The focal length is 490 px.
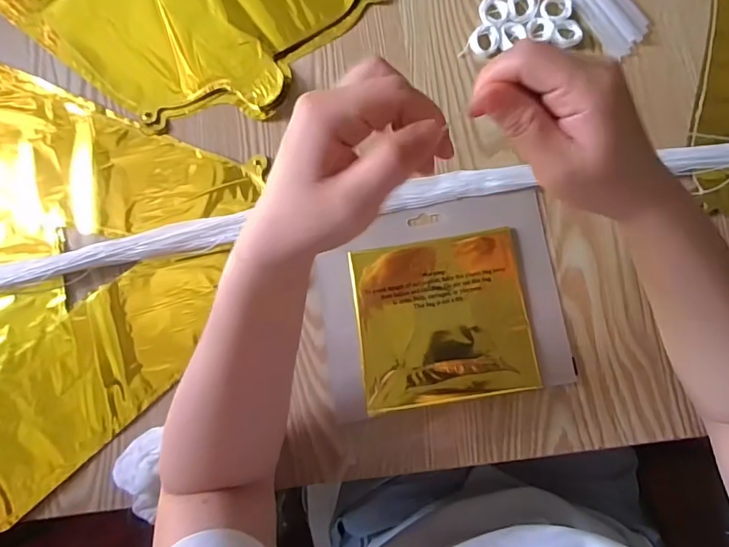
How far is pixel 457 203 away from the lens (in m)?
0.411

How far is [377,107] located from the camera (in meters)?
0.207

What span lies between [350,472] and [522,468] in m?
0.243

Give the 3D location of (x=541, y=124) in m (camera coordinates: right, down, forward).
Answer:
(0.081, -0.067, 0.214)

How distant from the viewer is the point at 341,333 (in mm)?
412

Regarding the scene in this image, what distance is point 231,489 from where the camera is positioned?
33.7 centimetres

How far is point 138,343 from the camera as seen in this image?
1.413ft

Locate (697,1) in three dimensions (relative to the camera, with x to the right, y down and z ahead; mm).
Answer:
(299, -244, 405)

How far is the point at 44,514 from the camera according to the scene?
0.435 m

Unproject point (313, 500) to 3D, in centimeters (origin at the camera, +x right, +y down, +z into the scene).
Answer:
(-6.6, 31.9, 71.2)

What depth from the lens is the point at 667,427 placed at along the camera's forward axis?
37.0cm

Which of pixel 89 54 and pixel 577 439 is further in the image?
pixel 89 54

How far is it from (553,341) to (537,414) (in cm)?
6.0

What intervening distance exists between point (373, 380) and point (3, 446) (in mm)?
311

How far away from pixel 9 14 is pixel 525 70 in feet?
1.696

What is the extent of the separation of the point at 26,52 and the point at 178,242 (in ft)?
0.799

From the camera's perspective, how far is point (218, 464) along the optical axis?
1.049 ft

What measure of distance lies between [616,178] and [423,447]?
266 mm

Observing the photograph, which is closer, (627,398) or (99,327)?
(627,398)

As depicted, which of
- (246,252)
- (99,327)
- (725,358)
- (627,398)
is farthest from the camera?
(99,327)

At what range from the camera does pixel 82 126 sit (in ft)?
1.529

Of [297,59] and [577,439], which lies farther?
[297,59]

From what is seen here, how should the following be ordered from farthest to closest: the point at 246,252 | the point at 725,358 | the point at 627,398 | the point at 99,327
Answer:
the point at 99,327 → the point at 627,398 → the point at 725,358 → the point at 246,252
